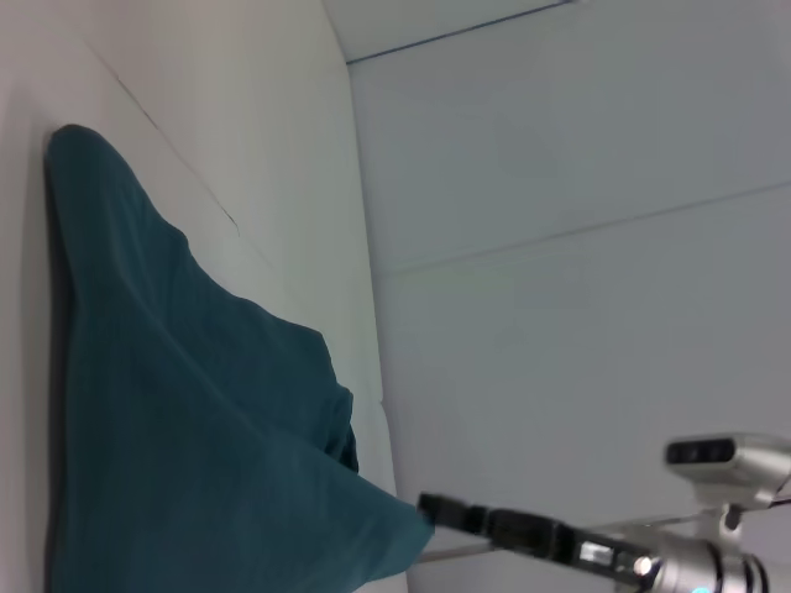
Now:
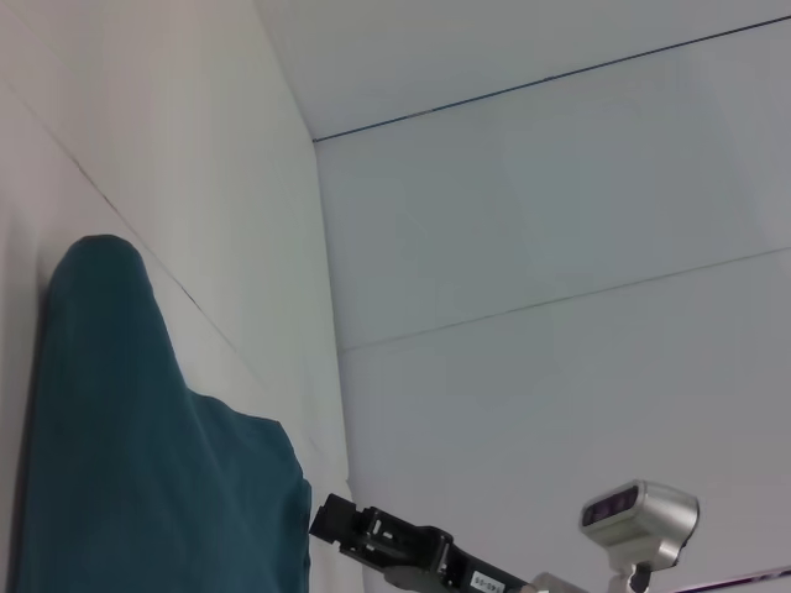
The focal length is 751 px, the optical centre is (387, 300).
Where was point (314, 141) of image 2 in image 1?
[348, 63]
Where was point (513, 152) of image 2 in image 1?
[554, 73]
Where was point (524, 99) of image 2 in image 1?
[567, 16]
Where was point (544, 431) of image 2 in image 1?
[577, 356]
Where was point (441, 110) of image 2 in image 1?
[480, 29]
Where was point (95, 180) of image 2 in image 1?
[137, 97]
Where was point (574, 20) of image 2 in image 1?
out of view
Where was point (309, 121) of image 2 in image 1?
[343, 42]
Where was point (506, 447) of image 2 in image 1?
[538, 371]
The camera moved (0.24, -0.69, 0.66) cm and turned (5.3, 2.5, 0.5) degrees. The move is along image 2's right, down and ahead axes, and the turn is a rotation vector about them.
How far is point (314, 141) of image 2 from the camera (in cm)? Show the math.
Same point in image 1: (348, 63)
Lens distortion: small
With the camera's turn undone = (348, 63) rotated by (-5.3, -2.5, -0.5) degrees = (315, 137)
Parallax in y = 137 − 141 = -4 px, too small to triangulate
Depth ≈ 120.0 cm
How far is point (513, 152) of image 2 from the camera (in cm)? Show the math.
Same point in image 1: (554, 73)
Lens distortion: small
With the camera's turn undone = (554, 73) rotated by (-5.3, -2.5, -0.5) degrees = (515, 147)
Parallax in y = 147 − 152 = -5 px, too small to triangulate
Depth ≈ 110.1 cm
